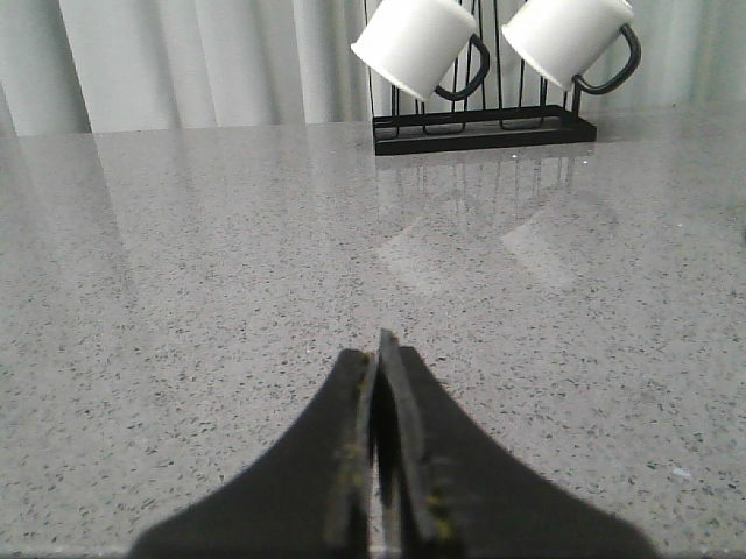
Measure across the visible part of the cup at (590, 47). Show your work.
Physical span ≈ 11.2 cm
Edges: (513, 47), (640, 47)
Span in the image = 640 - 513 = 127 px
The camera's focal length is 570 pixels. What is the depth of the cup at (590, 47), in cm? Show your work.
Distance from the camera = focal length × physical span / span in the image = 570 × 11.2 / 127 = 50.3 cm
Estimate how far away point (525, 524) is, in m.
0.060
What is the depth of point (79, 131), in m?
0.782
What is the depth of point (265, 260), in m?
0.369
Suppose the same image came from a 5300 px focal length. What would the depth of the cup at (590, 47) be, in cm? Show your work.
Distance from the camera = focal length × physical span / span in the image = 5300 × 11.2 / 127 = 467.4 cm
